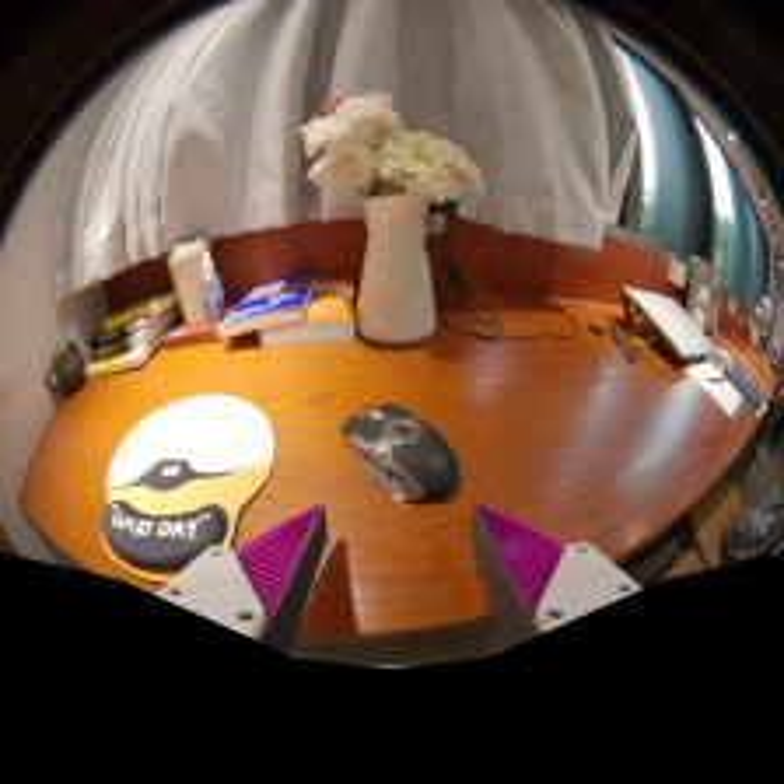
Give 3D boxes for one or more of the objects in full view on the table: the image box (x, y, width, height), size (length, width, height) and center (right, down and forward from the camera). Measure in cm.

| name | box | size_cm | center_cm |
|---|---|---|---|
| black computer mouse | [343, 402, 115, 98] | [10.6, 5.8, 3.5] | [0.5, 5.3, 25.9] |

